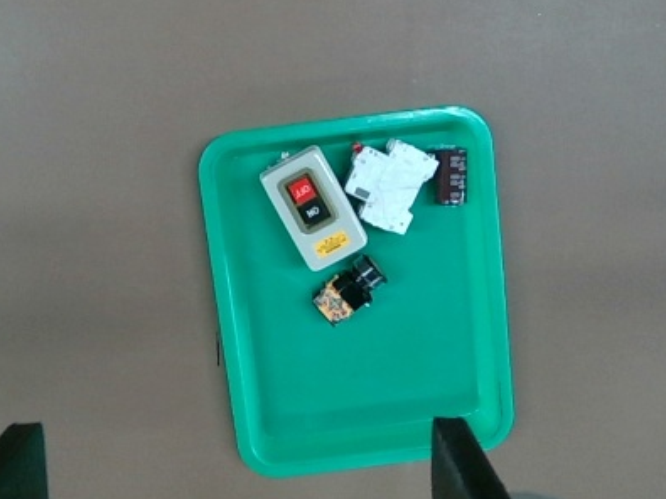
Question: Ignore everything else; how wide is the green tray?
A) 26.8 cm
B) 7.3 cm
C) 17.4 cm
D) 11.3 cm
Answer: A)

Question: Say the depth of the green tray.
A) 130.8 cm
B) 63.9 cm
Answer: B)

